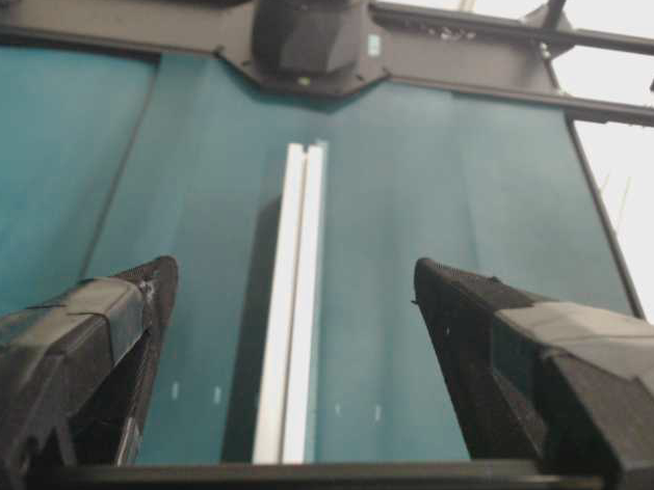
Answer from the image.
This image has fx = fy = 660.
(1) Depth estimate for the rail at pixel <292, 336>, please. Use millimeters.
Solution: approximately 518 millimeters
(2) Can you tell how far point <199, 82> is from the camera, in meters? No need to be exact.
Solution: approximately 0.78 meters
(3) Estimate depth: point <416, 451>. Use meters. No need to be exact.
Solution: approximately 0.50 meters
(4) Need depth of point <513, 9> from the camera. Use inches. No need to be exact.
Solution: approximately 41 inches
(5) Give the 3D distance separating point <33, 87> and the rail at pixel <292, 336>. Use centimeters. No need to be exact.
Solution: approximately 46 centimeters
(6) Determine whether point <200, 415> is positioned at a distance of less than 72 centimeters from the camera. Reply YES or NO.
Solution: YES
